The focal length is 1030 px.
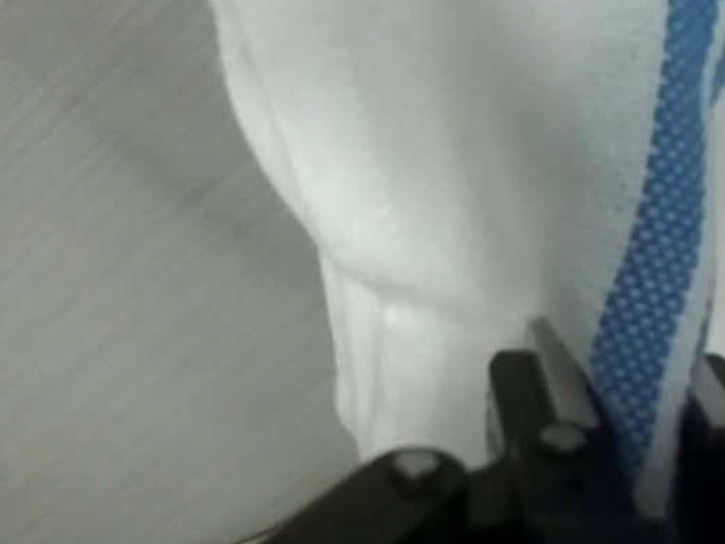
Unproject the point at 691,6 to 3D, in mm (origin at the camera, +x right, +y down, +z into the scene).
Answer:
(45, -36, 139)

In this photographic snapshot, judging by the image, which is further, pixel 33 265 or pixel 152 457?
pixel 152 457

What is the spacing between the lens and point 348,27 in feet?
0.498

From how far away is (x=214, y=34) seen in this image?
300 mm

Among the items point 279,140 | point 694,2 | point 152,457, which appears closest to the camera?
point 694,2

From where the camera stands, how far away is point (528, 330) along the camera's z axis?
6.31 inches

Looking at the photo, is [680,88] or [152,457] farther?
[152,457]

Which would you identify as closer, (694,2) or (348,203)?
(694,2)

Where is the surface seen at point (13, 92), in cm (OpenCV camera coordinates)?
(-10.2, -5.3, 30.9)

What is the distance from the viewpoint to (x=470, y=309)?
6.54 inches

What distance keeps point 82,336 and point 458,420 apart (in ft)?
0.722

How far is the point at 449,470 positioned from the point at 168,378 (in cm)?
27.2

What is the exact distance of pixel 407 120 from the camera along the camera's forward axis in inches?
6.16

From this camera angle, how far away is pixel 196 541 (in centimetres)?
43.0

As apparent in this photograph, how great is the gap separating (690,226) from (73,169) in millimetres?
230

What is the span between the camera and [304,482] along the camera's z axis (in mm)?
411

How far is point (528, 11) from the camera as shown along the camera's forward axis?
145 millimetres

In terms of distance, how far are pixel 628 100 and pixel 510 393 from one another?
0.145ft

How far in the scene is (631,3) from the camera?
0.141 metres

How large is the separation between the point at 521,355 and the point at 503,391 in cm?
1.3

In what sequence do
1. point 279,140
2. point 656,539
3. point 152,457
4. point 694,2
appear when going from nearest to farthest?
point 656,539
point 694,2
point 279,140
point 152,457

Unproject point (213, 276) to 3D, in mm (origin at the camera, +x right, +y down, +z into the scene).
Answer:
(-50, 2, 351)
